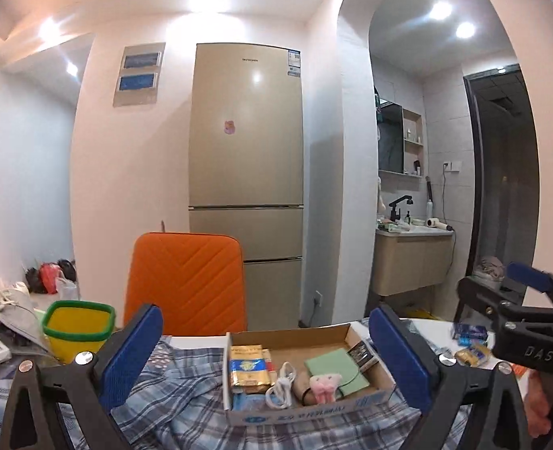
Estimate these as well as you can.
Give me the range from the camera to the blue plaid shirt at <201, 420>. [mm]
241
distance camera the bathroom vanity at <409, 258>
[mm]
1438
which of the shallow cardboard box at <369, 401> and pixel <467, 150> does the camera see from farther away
pixel <467, 150>
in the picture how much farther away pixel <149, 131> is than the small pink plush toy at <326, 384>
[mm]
1069
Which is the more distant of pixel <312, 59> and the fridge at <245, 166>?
pixel <312, 59>
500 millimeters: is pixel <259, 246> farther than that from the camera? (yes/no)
yes
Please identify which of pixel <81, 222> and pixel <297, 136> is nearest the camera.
pixel <297, 136>
